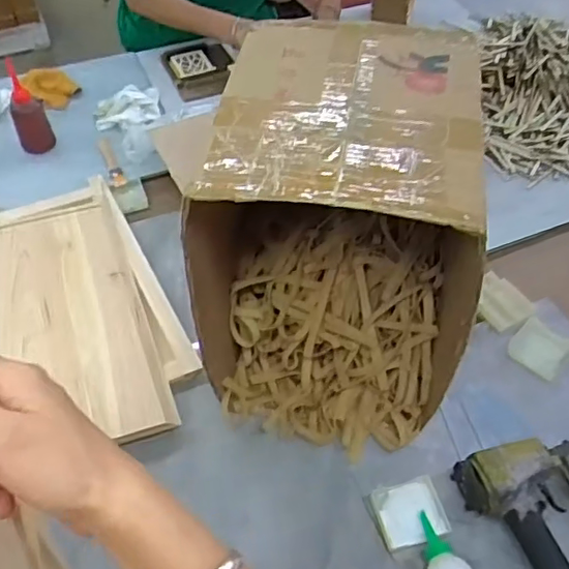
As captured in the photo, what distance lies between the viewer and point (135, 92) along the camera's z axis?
45.98 inches

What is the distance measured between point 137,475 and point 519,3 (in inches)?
53.98

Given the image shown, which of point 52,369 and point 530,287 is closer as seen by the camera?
point 52,369

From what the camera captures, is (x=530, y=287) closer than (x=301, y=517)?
No

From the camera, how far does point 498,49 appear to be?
1119 millimetres

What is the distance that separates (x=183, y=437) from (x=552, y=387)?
498mm

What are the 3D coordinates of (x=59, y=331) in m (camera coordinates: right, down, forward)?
(-0.308, 0.064, 0.833)

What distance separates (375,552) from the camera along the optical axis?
0.686 metres

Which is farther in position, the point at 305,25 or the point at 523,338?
the point at 523,338

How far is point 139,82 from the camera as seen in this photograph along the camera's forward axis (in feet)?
4.091

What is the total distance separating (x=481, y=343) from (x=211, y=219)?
48.0 cm

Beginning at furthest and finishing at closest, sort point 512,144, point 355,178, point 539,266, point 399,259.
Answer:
point 539,266, point 512,144, point 399,259, point 355,178

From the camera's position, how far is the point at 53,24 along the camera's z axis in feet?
7.929

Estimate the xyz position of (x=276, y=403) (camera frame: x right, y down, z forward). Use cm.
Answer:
(-1.0, 15.2, 77.4)

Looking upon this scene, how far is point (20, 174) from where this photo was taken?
1.096 metres

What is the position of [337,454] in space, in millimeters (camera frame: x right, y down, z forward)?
(65, 208, 744)

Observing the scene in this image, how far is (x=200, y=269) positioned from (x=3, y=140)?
0.731m

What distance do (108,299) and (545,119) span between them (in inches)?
32.23

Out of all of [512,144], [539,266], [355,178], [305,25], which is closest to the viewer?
[355,178]

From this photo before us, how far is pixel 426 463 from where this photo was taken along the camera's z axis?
0.728 m

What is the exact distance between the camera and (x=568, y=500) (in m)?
0.695

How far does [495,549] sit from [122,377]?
0.492 m

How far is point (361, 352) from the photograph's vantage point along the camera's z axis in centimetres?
72.4
